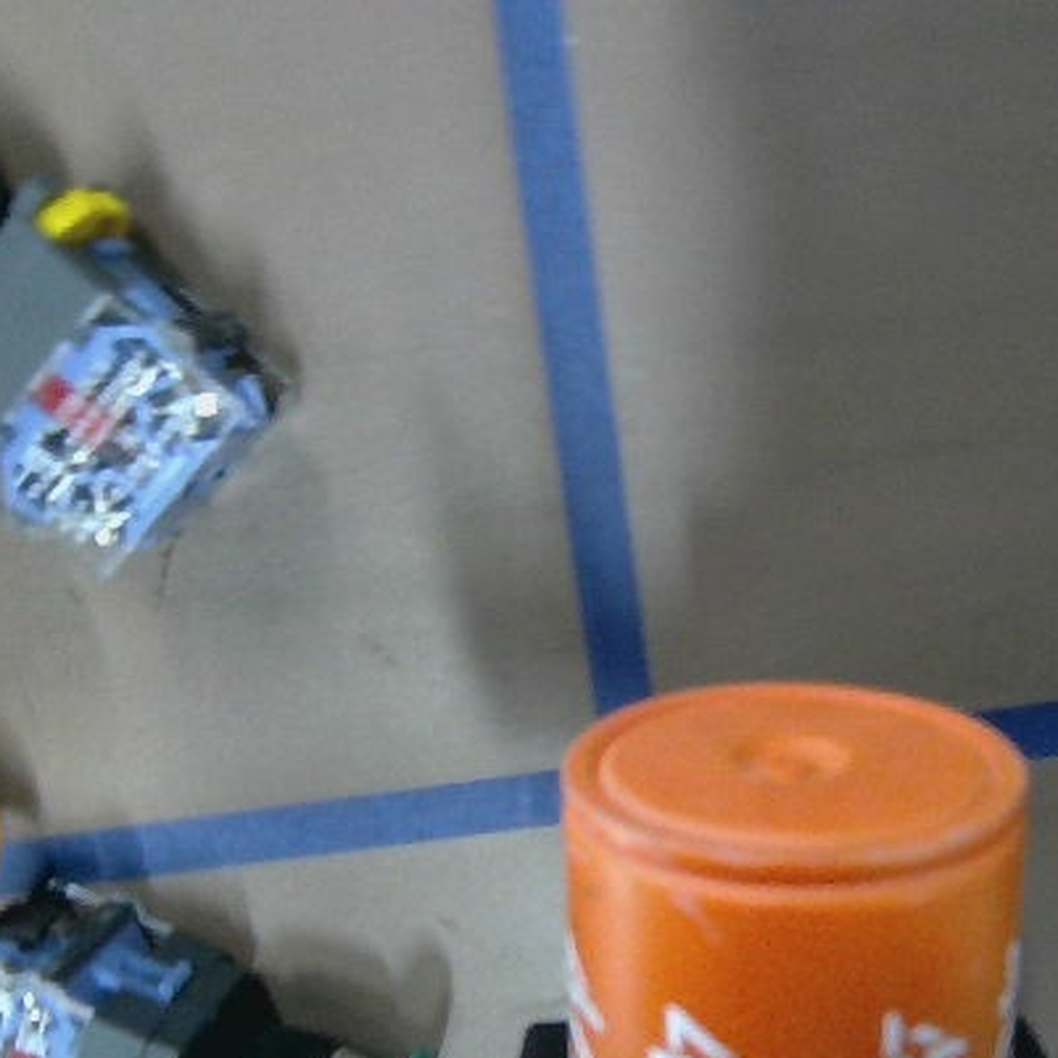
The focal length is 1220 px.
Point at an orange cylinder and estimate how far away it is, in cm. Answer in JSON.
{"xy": [795, 856], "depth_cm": 11.1}
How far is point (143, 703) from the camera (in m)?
0.20
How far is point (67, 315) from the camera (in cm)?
16.0
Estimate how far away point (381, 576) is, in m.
0.20
